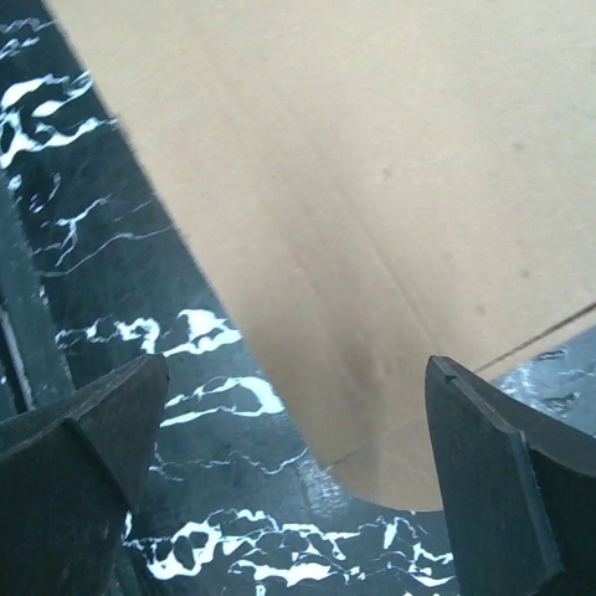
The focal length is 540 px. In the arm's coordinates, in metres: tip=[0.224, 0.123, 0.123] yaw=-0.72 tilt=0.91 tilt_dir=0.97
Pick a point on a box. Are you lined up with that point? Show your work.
Box: at (489, 149)
Where the gripper would land if lowered vertically: (316, 355)
Error right in the image: about 0.061 m
Error up in the image: about 0.071 m
Image right, in the arm's axes = (cos(yaw), sin(yaw)) = (cos(-0.72), sin(-0.72)) = (0.752, -0.659)
Image up, in the arm's axes = (-sin(yaw), cos(yaw)) = (0.659, 0.752)
Move = error right * image right + error up * image up = 0.061 * (0.752, -0.659) + 0.071 * (0.659, 0.752) = (0.093, 0.013) m
Goal = tip + move = (0.224, 0.123) + (0.093, 0.013) = (0.317, 0.136) m
Distance to move = sqrt(0.093^2 + 0.013^2) = 0.094 m
Lined up (within 0.02 m)? 0.094 >= 0.02, so no
